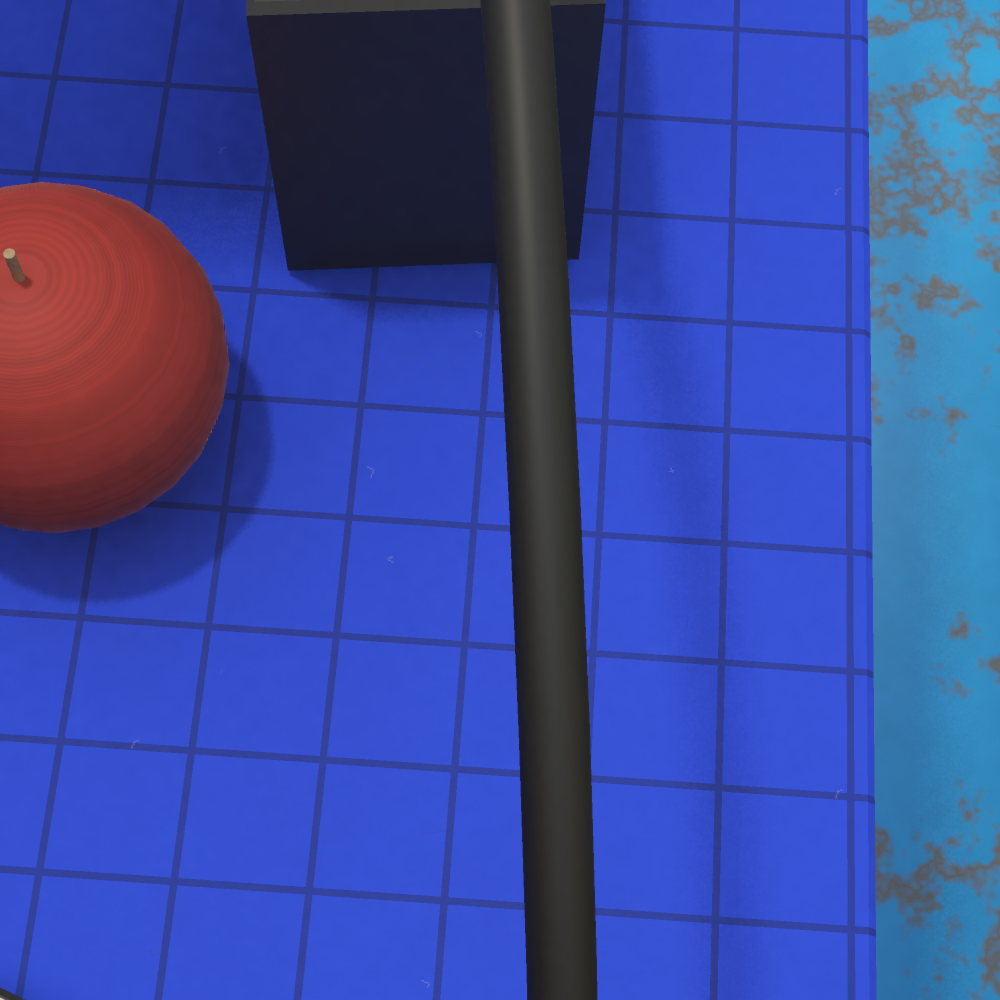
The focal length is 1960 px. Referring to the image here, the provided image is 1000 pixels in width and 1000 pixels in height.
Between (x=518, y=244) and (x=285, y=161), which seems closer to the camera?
(x=518, y=244)

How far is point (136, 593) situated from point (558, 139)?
0.820 feet

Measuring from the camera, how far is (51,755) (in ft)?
1.51

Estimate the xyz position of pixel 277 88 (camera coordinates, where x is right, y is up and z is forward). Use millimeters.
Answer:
(-50, 92, 437)

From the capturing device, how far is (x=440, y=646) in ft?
1.55

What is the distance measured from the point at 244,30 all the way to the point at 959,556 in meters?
0.81

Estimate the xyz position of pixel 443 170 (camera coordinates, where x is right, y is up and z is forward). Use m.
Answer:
(-0.014, 0.079, 0.471)

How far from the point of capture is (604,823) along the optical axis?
455 mm

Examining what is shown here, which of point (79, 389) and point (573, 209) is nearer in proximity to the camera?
point (79, 389)

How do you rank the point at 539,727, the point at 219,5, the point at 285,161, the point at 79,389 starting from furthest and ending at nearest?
the point at 219,5, the point at 285,161, the point at 79,389, the point at 539,727

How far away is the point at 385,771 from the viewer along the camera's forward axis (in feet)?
1.51

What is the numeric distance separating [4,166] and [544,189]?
0.31 m

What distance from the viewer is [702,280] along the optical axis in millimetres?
513

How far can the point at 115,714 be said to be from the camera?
464 mm

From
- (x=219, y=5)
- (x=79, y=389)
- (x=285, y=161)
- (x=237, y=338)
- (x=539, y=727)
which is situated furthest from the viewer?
(x=219, y=5)

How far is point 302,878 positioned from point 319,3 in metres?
0.20

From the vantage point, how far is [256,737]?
462mm

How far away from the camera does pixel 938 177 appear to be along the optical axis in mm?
1363

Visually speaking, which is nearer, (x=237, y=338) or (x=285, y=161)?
(x=285, y=161)

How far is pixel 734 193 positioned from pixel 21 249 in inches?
7.68

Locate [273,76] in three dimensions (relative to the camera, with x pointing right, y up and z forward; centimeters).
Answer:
(-5.0, 9.4, 43.3)

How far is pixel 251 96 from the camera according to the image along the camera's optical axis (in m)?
0.53

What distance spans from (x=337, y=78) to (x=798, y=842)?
20.3cm
